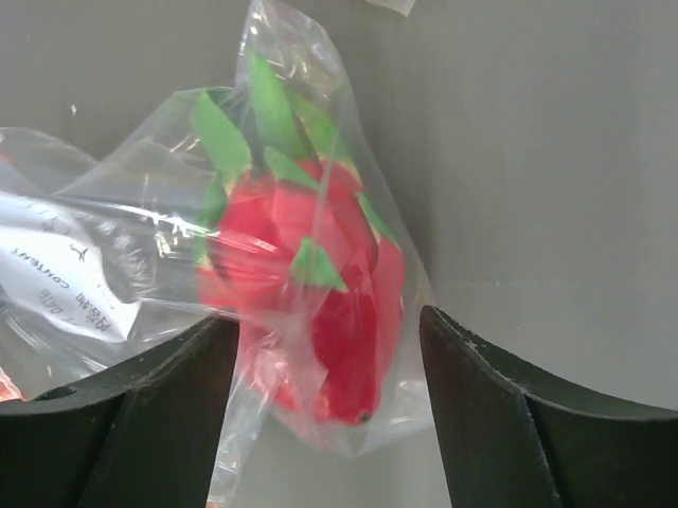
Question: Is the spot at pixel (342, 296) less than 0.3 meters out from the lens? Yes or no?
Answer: yes

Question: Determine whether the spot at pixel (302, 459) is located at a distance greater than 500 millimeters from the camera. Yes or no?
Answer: no

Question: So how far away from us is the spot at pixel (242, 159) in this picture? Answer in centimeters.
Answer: 19.1

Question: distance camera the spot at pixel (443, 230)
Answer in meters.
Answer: 0.233

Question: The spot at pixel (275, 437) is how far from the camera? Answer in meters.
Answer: 0.268

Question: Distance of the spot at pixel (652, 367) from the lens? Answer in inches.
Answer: 8.6

